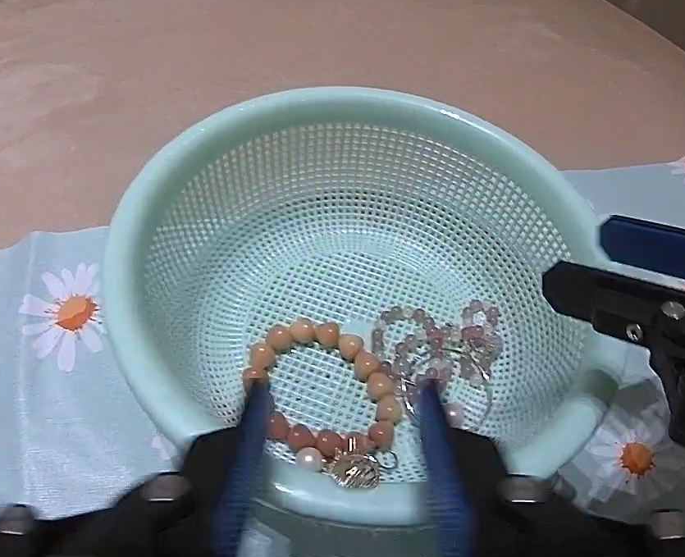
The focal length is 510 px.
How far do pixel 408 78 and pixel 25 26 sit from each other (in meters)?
0.473

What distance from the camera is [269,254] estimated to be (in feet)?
0.907

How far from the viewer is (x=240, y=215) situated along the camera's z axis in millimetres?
261

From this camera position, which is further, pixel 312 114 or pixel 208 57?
pixel 208 57

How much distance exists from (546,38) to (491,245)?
38.0cm

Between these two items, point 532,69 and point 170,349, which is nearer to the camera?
point 170,349

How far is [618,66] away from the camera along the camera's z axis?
48.3 centimetres

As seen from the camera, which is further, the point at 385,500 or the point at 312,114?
the point at 312,114

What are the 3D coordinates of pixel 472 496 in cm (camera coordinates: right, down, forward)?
(2.2, 3.7, 7.9)

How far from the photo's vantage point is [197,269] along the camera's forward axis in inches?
9.48

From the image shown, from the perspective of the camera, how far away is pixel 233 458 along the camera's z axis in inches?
3.59

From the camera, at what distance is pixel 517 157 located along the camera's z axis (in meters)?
0.236

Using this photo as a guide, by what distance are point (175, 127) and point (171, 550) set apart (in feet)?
1.069

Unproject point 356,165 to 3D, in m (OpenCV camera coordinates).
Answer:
(0.008, -0.063, 0.275)

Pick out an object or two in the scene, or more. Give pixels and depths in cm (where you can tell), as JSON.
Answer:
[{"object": "gold pendant", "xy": [356, 474]}, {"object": "mint basket", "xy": [211, 161], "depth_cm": 22.6}, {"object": "orange bead bracelet", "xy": [321, 382]}]

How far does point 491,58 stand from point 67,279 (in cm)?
41.7

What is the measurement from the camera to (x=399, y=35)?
1.515ft

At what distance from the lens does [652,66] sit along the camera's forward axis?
514mm
